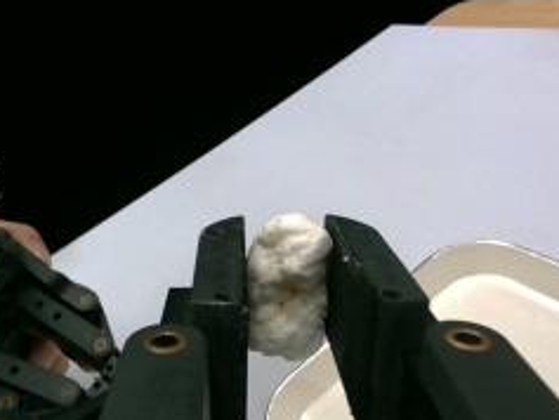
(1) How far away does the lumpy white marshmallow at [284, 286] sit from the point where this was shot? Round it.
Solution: 9 cm
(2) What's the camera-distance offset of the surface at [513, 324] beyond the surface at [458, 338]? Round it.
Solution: 17 cm
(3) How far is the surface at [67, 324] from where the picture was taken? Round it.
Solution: 20 cm
